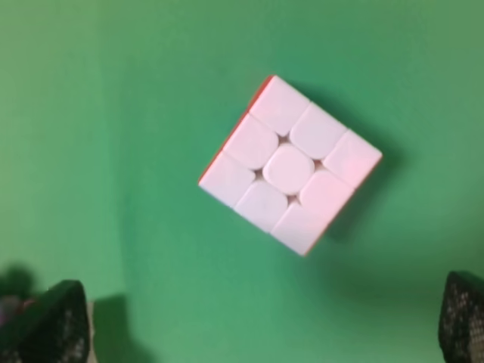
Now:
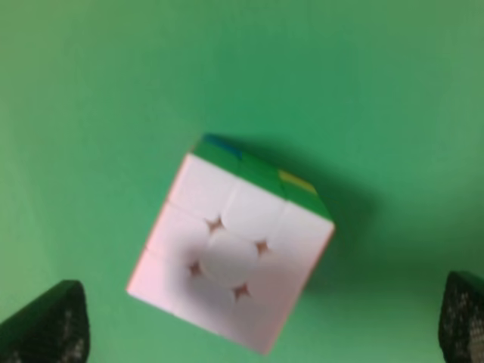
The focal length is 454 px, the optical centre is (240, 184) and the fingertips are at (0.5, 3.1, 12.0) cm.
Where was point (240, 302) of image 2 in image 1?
[290, 208]
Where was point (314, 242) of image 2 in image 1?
[364, 164]
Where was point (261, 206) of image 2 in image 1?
[325, 128]
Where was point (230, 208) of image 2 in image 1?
[299, 125]
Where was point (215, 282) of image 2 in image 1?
[274, 186]
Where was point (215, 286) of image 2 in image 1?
[272, 191]
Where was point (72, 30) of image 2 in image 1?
out of view
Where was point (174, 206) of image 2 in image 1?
[253, 117]
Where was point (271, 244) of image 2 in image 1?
[326, 162]
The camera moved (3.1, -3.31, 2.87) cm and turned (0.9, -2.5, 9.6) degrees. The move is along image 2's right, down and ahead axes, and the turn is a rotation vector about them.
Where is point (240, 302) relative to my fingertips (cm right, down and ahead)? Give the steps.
Same point in image 1: (290, 208)
Lens distortion: small
Corrected for the turn = (290, 208) rotated by (-0.9, 2.5, -9.6) degrees = (314, 205)
Shift in y = 205 - 302 = -97 px
Pixels from centre = 205 - 184 = 21 px
Depth = (focal length × move down - pixels from centre × move ahead) / shift = (454 × (-3.31) - 21 × 2.87) / (-97) = (-1502.74 - 60.27) / (-97) = -1563.01 / (-97) = 16.1 cm
Right of the camera = (x - centre x) × depth / focal length = (240 - 240) × 16.1 / 454 = 0.0 cm
Down from the camera = (y - centre y) × depth / focal length = (302 - 184) × 16.1 / 454 = 4.2 cm
Offset = (right, down, depth) - fingertips = (0.0, 4.2, 16.1) - (0.5, 3.1, 12.0) = (-0.5, 1.1, 4.1) cm
Would closing now pinch that exact spot? no
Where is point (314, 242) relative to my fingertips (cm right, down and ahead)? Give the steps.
Same point in image 1: (364, 164)
Lens distortion: small
Corrected for the turn = (364, 164) rotated by (-0.9, 2.5, -9.6) degrees = (381, 149)
Shift in y = 149 - 242 = -93 px
Pixels from centre = 149 - 184 = -35 px
Depth = (focal length × move down - pixels from centre × move ahead) / shift = (454 × (-3.31) - (-35) × 2.87) / (-93) = (-1502.74 - (-100.45)) / (-93) = -1402.29 / (-93) = 15.1 cm
Right of the camera = (x - centre x) × depth / focal length = (314 - 240) × 15.1 / 454 = 2.5 cm
Down from the camera = (y - centre y) × depth / focal length = (242 - 184) × 15.1 / 454 = 1.9 cm
Offset = (right, down, depth) - fingertips = (2.5, 1.9, 15.1) - (0.5, 3.1, 12.0) = (2.0, -1.2, 3.1) cm
Would closing now pinch that exact spot? no
